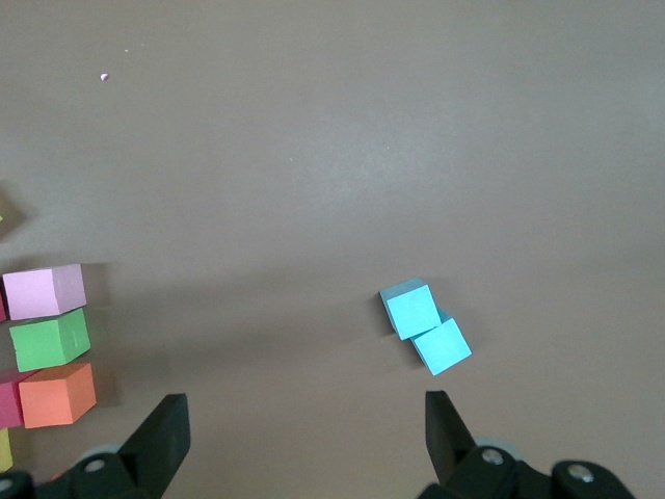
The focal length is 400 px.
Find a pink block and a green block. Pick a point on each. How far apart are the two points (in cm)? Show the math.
Pink block: pixel (40, 291), depth ~ 49.6 cm
Green block: pixel (49, 342), depth ~ 50.6 cm
Difference in the image plane ~ 6.6 cm
Depth difference = 50.6 - 49.6 = 1.0 cm
Distance = sqrt(difference in the image plane**2 + depth difference**2) = sqrt(6.6**2 + 1.0**2) = 6.7 cm
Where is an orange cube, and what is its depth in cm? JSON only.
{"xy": [56, 395], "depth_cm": 51.4}
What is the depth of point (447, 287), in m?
0.591
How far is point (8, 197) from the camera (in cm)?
54.4
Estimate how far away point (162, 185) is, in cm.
55.4
